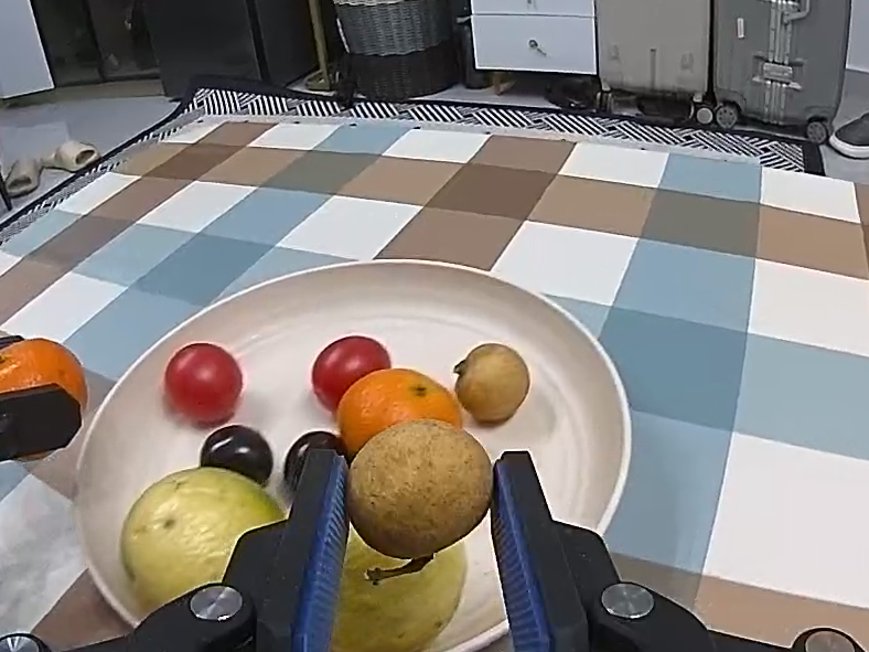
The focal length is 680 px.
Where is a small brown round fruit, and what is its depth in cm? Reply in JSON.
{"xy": [418, 484], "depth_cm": 11.3}
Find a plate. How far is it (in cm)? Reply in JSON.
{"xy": [430, 316], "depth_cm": 32.1}
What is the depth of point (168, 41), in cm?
227.8
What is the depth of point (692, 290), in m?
0.33
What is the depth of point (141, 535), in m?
0.18
